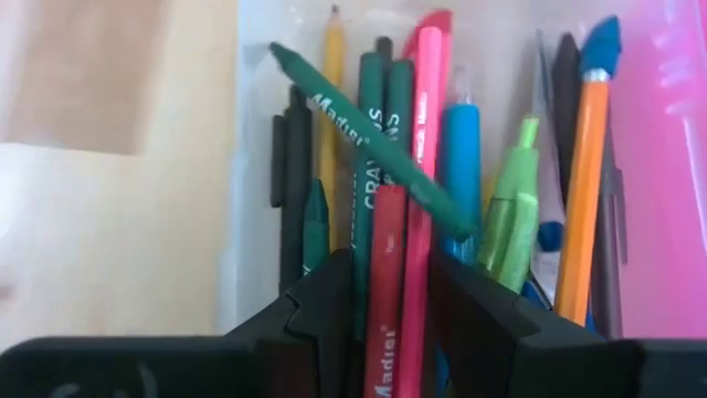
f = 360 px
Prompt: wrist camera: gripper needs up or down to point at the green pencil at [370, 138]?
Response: up

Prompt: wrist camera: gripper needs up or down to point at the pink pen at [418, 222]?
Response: up

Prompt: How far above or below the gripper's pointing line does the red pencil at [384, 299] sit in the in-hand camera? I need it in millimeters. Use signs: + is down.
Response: 4

